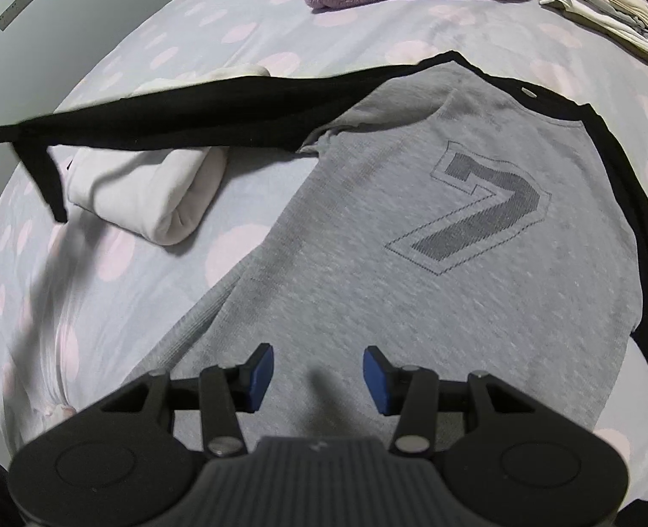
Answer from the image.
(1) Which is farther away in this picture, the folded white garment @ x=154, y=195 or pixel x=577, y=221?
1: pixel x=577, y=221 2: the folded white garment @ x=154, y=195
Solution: 2: the folded white garment @ x=154, y=195
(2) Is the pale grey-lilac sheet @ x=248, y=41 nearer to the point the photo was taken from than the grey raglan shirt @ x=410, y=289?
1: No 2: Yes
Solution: 1: No
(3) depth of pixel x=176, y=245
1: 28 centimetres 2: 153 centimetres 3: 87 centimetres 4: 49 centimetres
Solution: 1: 28 centimetres
